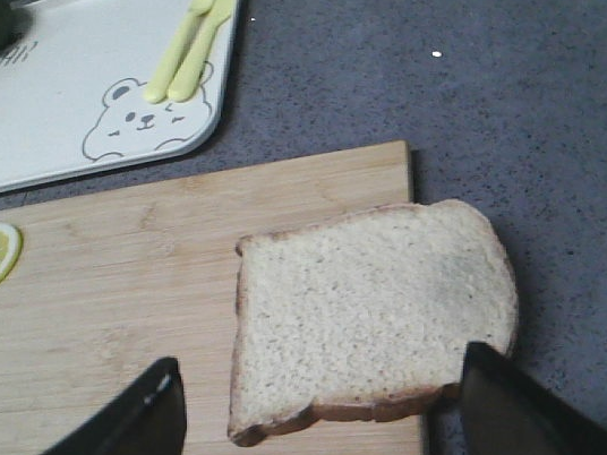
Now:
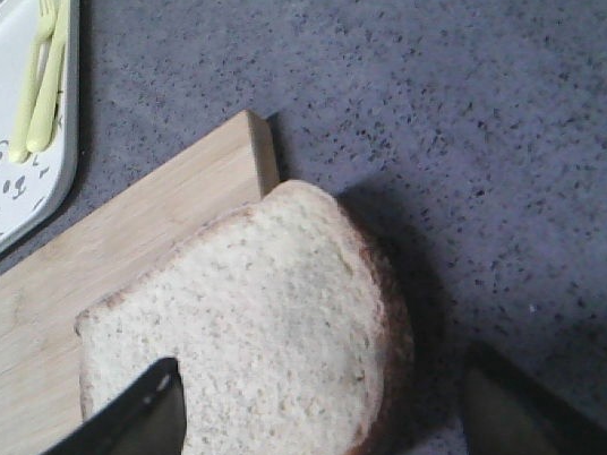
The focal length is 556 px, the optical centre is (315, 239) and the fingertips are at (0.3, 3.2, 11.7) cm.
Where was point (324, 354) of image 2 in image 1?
[465, 314]
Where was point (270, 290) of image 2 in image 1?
[426, 264]
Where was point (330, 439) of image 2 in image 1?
[460, 366]
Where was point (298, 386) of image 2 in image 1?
[441, 329]
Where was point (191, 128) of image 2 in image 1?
[336, 135]
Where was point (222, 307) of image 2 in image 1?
[383, 265]
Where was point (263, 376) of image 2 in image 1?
[412, 317]
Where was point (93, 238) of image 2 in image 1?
[240, 186]
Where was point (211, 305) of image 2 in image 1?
[373, 261]
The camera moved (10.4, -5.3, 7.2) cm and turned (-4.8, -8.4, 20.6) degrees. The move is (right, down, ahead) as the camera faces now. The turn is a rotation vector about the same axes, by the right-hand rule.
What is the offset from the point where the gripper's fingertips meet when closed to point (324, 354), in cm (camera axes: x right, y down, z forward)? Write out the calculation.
In image 1: (465, 314)
Lens distortion: small
Corrected for the turn = (465, 314) rotated by (4.8, 8.4, -20.6) degrees = (564, 195)
Disparity in x = 564 - 324 = 240 px
Pixels from centre = 564 - 315 = 249 px
Depth = (focal length · move right - pixels from centre · move ahead) / disparity = (556 · 10.4 - 249 · 7.2) / 240 = (5782.4 - 1792.8) / 240 = 3989.6 / 240 = 16.6 cm
Right of the camera = (x - centre x) · depth / focal length = (324 - 315) · 16.6 / 556 = 0.3 cm
Down from the camera = (y - centre y) · depth / focal length = (354 - 239) · 16.6 / 556 = 3.4 cm
Offset = (right, down, depth) - fingertips = (0.3, 3.4, 16.6) - (0.3, 3.2, 11.7) = (0.0, 0.2, 4.9) cm
Between the fingers? no
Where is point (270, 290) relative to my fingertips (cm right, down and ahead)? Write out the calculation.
In image 1: (426, 264)
Lens distortion: small
Corrected for the turn = (426, 264) rotated by (4.8, 8.4, -20.6) degrees = (506, 161)
Disparity in x = 506 - 270 = 236 px
Pixels from centre = 506 - 315 = 191 px
Depth = (focal length · move right - pixels from centre · move ahead) / disparity = (556 · 10.4 - 191 · 7.2) / 236 = (5782.4 - 1375.2) / 236 = 4407.2 / 236 = 18.7 cm
Right of the camera = (x - centre x) · depth / focal length = (270 - 315) · 18.7 / 556 = -1.5 cm
Down from the camera = (y - centre y) · depth / focal length = (290 - 239) · 18.7 / 556 = 1.7 cm
Offset = (right, down, depth) - fingertips = (-1.5, 1.7, 18.7) - (0.3, 3.2, 11.7) = (-1.8, -1.5, 7.0) cm
Between the fingers? no
